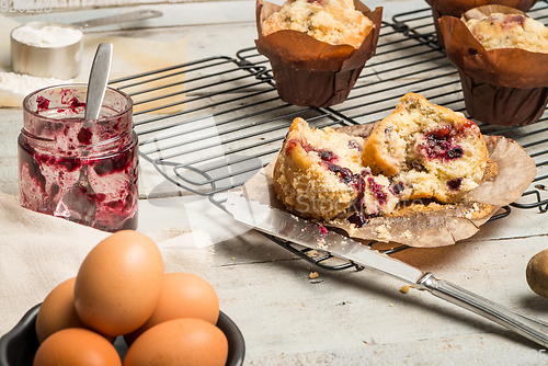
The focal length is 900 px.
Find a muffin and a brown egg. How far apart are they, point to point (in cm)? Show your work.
Muffin: at (380, 163), depth ≈ 60.2 cm
Brown egg: at (120, 283), depth ≈ 42.7 cm
Difference across the image ≈ 15.6 cm
Depth difference = 60.2 − 42.7 = 17.5 cm
Total distance = √(difference across the image² + depth difference²) = √(15.6² + 17.5²) = 23.4 cm
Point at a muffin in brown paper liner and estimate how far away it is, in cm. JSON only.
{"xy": [429, 213], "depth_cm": 58.9}
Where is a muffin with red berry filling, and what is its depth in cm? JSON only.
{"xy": [328, 175], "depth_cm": 56.9}
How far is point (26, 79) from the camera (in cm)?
78.6
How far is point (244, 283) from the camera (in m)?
0.542
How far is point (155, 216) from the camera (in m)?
0.609
